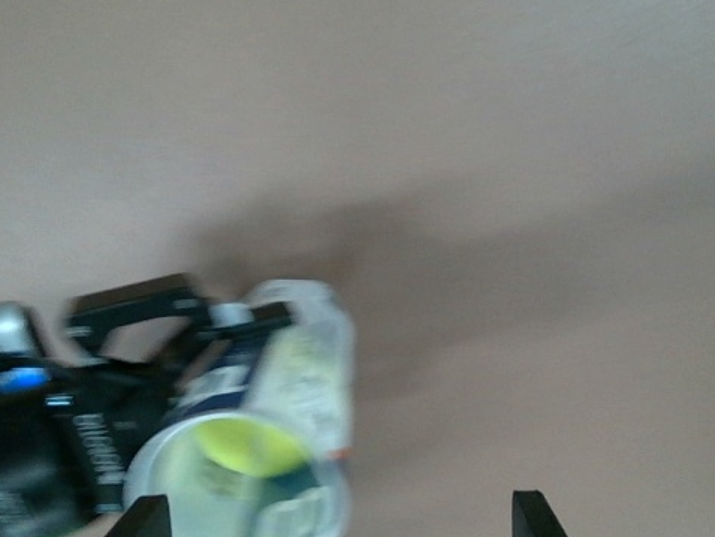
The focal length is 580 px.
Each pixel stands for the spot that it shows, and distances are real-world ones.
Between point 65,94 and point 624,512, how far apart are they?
0.52 m

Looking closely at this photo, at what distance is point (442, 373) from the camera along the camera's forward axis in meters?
0.43

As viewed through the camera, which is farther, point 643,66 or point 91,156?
point 91,156

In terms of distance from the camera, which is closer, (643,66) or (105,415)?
(105,415)

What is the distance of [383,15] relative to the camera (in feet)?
1.22

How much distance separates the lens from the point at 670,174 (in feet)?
1.20

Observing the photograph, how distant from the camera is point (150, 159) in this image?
421 millimetres

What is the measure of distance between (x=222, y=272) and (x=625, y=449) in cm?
33.1

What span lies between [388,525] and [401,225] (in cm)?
25.6

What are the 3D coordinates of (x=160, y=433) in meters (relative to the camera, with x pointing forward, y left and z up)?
(0.246, 0.083, -0.070)

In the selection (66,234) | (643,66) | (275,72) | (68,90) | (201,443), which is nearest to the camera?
(201,443)

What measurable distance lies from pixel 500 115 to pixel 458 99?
0.03 metres

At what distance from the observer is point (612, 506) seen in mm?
436

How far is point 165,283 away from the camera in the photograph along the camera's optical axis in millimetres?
286

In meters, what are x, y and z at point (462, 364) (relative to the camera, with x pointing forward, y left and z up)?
(0.425, -0.079, -0.071)

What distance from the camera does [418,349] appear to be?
42.8 centimetres

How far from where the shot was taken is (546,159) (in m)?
0.38

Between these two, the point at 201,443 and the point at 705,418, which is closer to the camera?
the point at 201,443

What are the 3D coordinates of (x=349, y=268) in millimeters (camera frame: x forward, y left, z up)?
(419, 5, 0)

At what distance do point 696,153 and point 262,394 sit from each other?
30.9cm

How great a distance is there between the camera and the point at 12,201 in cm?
44.8

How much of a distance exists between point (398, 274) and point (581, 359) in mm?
146

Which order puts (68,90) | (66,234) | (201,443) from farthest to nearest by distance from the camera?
(66,234), (68,90), (201,443)
